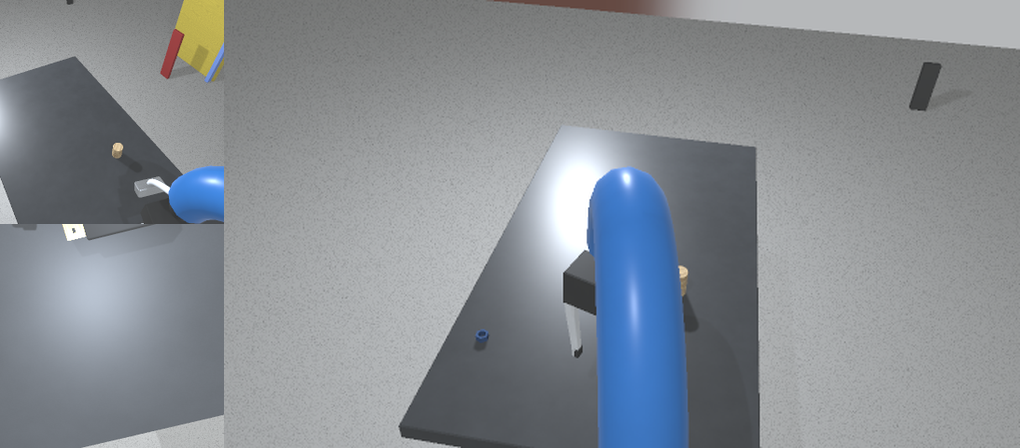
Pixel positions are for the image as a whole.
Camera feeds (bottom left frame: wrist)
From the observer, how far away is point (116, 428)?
0.231 meters

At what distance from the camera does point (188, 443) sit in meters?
1.549

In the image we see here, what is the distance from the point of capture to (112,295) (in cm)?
18.5

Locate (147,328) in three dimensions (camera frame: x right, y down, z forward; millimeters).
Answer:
(18, -4, 195)

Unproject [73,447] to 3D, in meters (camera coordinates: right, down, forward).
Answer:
(-0.024, 0.069, 0.239)

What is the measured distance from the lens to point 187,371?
209 millimetres

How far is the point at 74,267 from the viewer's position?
17.8 cm

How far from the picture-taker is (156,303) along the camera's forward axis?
187 mm

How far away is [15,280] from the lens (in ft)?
0.594

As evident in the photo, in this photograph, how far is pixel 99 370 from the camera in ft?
0.685

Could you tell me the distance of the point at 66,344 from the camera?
200 millimetres
